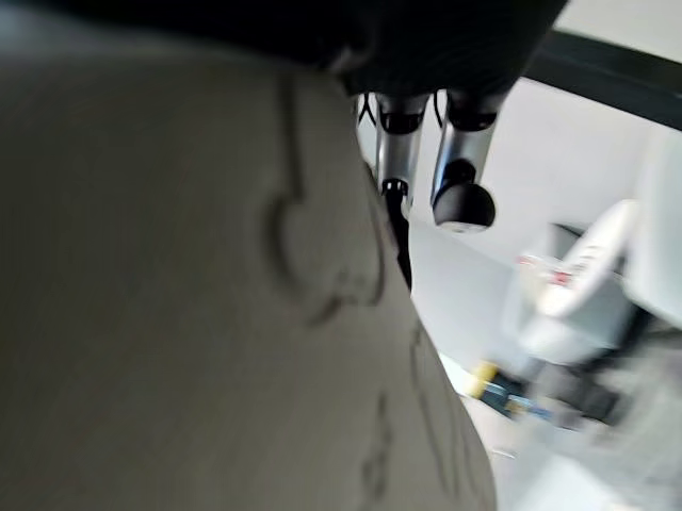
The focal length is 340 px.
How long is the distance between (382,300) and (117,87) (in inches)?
2.93

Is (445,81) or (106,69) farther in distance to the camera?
(445,81)

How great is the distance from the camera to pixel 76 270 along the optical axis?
0.201 ft

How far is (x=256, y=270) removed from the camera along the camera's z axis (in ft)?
0.219

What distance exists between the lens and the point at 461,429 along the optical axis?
0.107 meters

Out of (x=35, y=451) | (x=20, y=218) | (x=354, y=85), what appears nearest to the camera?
(x=35, y=451)

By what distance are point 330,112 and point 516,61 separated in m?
0.048

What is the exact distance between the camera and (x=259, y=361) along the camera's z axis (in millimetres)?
64

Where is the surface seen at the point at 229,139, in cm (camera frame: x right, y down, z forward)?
(-1.9, -2.7, 6.8)

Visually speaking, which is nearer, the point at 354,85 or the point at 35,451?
the point at 35,451

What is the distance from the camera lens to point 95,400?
47 millimetres

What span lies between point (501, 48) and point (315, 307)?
7.4 centimetres

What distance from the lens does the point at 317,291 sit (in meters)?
0.076

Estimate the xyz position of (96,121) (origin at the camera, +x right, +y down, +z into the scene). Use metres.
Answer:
(-0.041, -0.028, 0.061)

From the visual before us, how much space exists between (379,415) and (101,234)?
0.261ft

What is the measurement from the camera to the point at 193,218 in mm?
63

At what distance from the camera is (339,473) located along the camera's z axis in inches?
2.82

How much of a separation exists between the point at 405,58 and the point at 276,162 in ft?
0.147

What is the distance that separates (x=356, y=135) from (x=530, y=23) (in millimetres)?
44

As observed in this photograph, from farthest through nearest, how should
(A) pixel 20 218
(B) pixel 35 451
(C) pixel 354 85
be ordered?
(C) pixel 354 85, (A) pixel 20 218, (B) pixel 35 451

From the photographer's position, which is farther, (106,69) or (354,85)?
(354,85)

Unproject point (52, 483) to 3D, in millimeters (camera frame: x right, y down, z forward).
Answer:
(-32, 25, 39)

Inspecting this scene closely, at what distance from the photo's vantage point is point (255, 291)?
2.62 inches
